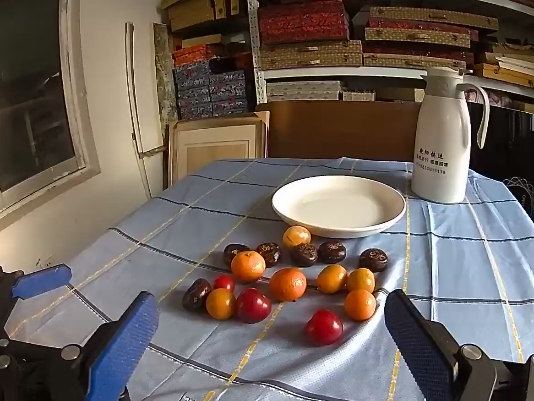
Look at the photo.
Q: Which would a vertical shutter slit moving right-to-left across the frame expose first, the pale round fruit at (330,281) or the tall white thermos jug?
A: the tall white thermos jug
Q: Suppose a depth sensor's output is colored so far things are bright and near things are dark. Which of the pale round fruit at (330,281) or the tall white thermos jug shows up brighter?
A: the tall white thermos jug
Q: Trimming a strip off just one side edge, which side, left or right, would you crop to cut out the dark chestnut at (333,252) but keep the tall white thermos jug?
A: left
Q: If you convert top-origin pixel y to y-up coordinates using y' = height - y, which has the larger y', the tall white thermos jug or the pale round fruit at (330,281)?
A: the tall white thermos jug
